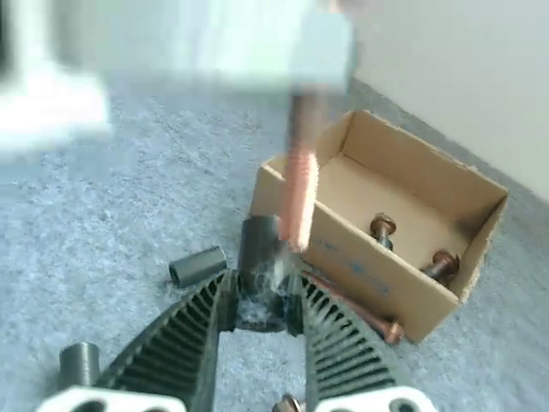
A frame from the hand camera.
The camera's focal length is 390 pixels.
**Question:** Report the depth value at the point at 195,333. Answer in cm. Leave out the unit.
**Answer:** 9.4

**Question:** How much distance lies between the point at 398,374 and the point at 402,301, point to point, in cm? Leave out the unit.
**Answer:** 17.4

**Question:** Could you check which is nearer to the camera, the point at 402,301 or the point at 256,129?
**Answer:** point at 402,301

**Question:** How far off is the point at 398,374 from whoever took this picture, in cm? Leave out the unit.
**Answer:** 8.2

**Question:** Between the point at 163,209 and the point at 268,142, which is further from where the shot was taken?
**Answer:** point at 268,142

